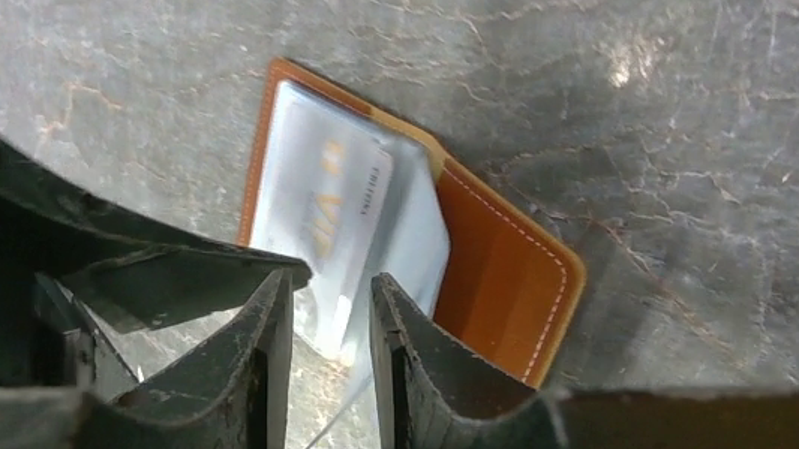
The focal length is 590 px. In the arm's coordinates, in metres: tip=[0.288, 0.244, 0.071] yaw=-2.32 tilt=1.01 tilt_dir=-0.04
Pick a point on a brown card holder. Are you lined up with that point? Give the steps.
Brown card holder: at (511, 286)
Spot straight below the gripper: (462, 243)
Error right in the picture ≈ 0.018 m
Error up in the picture ≈ -0.011 m
Picture right, in the arm's axes = (cos(yaw), sin(yaw)) = (cos(-2.32), sin(-2.32)) = (-0.681, -0.732)
Picture up, in the arm's axes = (-sin(yaw), cos(yaw)) = (0.732, -0.681)
Move = error right * picture right + error up * picture up = 0.018 * (-0.681, -0.732) + (-0.011) * (0.732, -0.681) = (-0.020, -0.006) m
Goal = tip + move = (0.288, 0.244) + (-0.020, -0.006) = (0.268, 0.238) m
Distance to move = sqrt((-0.020)^2 + (-0.006)^2) = 0.021 m
Lined up (within 0.02 m)? 0.021 >= 0.02, so no
